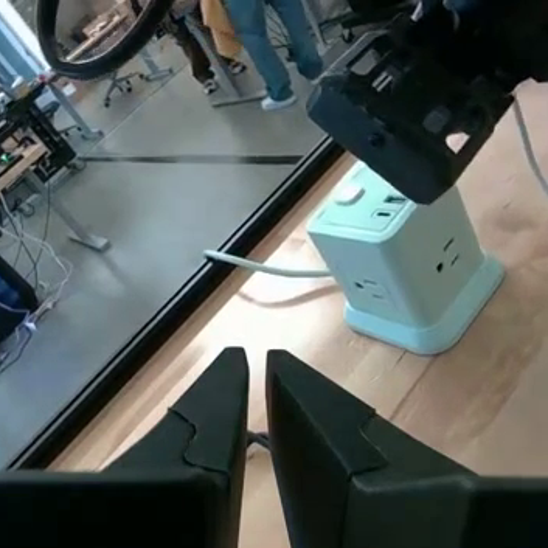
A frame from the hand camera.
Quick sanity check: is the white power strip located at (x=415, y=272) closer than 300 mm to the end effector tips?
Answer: yes
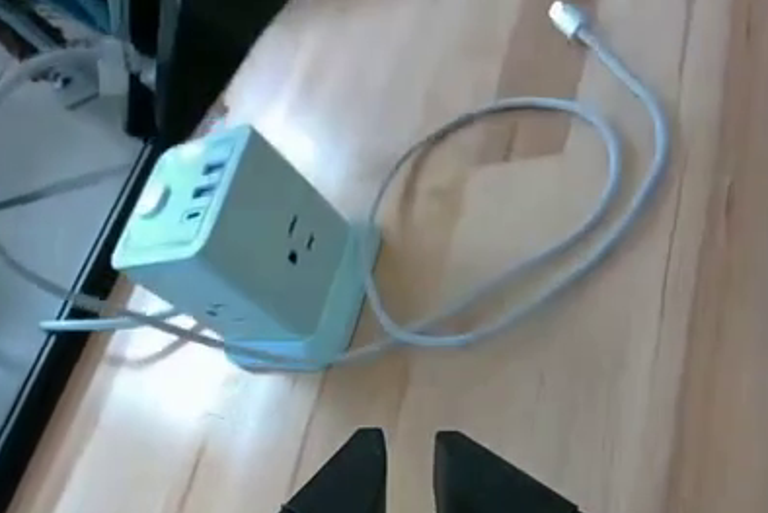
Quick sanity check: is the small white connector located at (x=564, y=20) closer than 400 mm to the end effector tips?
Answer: yes
